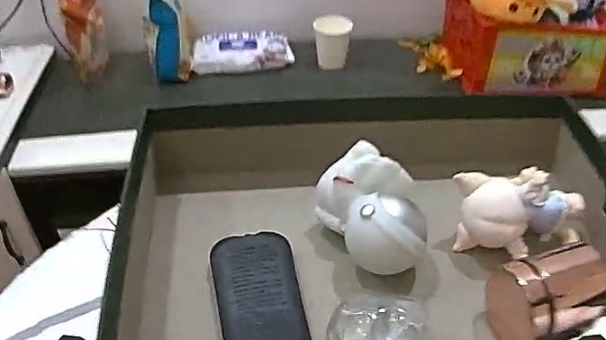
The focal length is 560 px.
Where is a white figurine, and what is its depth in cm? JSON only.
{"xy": [363, 167], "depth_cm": 29.9}
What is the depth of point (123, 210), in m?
0.27
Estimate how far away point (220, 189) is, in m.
0.35
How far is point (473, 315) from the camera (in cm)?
28.8
